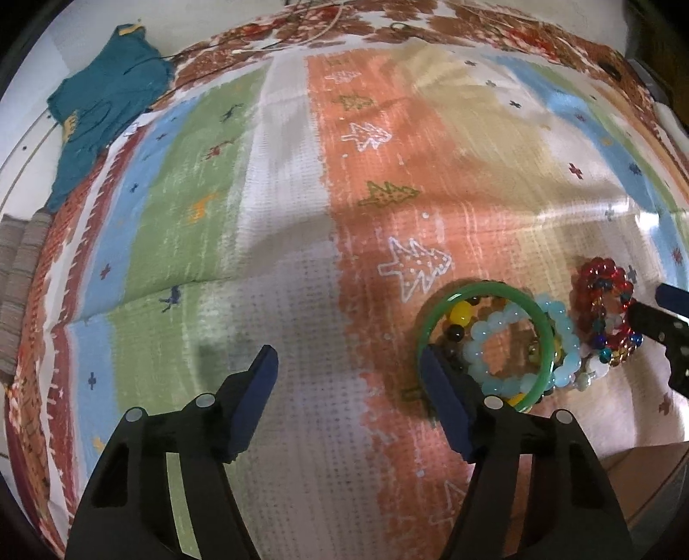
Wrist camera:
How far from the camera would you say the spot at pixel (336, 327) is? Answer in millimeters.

132

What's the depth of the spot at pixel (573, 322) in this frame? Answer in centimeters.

11.9

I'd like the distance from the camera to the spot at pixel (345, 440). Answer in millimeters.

108

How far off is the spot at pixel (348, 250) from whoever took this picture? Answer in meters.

0.139

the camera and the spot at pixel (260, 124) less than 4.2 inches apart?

nope

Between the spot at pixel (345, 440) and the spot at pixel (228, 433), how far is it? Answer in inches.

2.5

